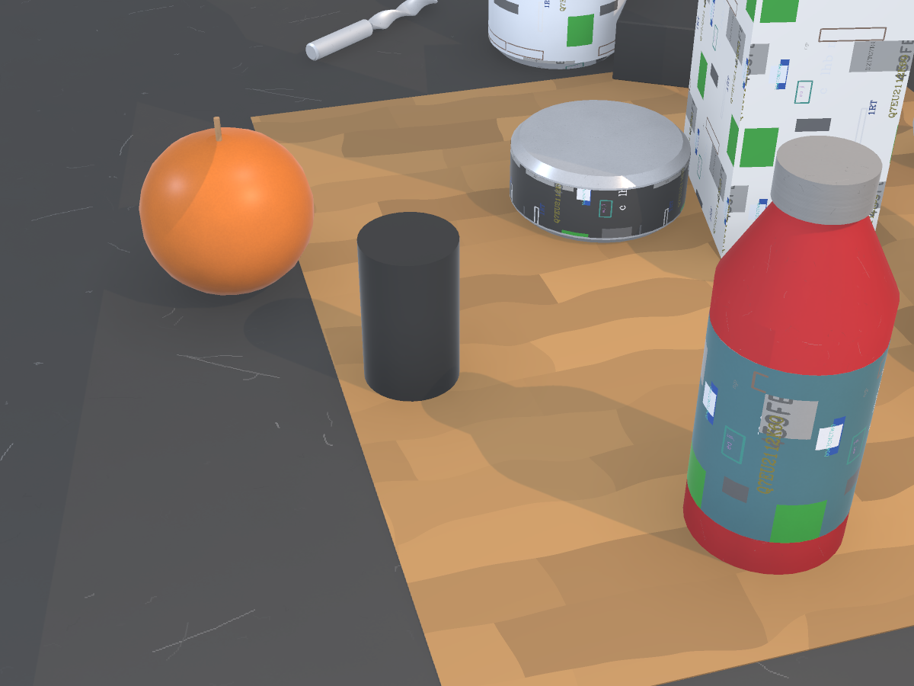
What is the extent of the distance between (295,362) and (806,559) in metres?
0.22

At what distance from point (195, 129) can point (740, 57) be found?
0.30 metres

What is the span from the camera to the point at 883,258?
1.307 ft

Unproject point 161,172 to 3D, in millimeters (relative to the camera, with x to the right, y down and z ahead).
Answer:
(-122, -70, 549)

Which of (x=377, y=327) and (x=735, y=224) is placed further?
(x=735, y=224)

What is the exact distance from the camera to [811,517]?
0.43 meters

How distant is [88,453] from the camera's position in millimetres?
499

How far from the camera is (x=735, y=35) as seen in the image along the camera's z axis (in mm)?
567

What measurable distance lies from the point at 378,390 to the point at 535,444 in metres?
0.07

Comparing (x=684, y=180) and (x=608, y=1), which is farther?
(x=608, y=1)

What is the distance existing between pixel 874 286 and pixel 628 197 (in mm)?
217

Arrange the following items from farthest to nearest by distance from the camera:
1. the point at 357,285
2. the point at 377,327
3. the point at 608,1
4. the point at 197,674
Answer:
the point at 608,1
the point at 357,285
the point at 377,327
the point at 197,674

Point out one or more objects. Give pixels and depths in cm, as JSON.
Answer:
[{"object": "cylinder", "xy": [410, 305], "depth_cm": 49.6}, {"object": "bottle", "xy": [792, 365], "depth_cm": 39.7}]

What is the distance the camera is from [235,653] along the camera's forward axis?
1.384 ft

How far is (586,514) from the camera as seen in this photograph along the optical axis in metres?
0.47

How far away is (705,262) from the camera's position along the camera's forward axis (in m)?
0.60

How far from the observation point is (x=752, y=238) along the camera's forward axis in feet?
1.32

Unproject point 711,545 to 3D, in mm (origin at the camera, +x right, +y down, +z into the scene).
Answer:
(87, 69, 454)
